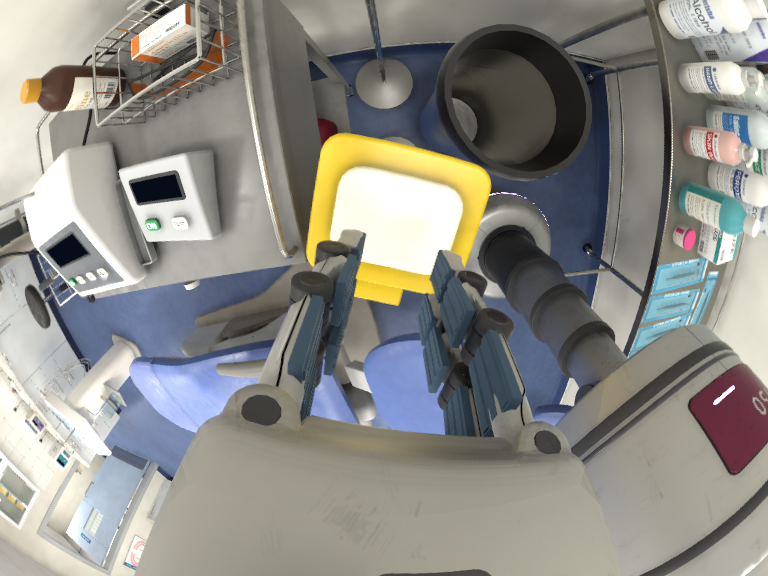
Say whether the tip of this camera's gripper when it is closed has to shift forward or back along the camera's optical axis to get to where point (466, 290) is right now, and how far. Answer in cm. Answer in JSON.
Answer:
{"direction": "back", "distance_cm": 3.2}

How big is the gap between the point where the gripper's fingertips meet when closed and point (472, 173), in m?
0.152

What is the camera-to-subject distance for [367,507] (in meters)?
0.035

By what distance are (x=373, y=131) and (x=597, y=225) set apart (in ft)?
3.705

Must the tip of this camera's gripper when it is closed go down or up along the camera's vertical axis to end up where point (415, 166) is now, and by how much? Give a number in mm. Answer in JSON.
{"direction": "up", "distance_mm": 108}

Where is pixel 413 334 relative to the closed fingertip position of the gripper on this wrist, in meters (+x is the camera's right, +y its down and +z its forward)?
(0.067, 0.108, 0.544)

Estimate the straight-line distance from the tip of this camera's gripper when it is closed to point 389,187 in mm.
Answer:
120

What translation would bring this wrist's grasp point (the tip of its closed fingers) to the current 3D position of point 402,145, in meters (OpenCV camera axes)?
(0.011, -0.125, 0.077)

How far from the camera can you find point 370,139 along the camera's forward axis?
0.732 ft

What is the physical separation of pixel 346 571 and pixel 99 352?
3306 mm

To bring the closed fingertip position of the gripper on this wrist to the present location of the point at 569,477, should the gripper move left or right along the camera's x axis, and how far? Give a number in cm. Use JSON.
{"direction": "right", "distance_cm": 3.4}

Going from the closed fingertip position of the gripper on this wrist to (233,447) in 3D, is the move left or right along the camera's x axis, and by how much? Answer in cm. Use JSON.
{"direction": "left", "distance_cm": 2.9}

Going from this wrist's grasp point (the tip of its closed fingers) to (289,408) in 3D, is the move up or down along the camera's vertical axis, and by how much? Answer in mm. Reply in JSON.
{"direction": "down", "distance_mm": 19}

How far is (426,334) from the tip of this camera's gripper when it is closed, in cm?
2.7

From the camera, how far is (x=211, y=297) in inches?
55.73

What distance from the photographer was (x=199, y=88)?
230 millimetres

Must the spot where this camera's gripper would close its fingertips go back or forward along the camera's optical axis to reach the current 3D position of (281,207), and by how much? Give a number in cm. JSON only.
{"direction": "forward", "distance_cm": 15.4}

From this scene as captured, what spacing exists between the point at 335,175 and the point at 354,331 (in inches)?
48.55

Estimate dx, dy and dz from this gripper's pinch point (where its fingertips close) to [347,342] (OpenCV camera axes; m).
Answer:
(-0.192, 0.275, 1.312)

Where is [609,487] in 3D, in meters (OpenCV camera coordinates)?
(0.202, 0.179, 0.159)
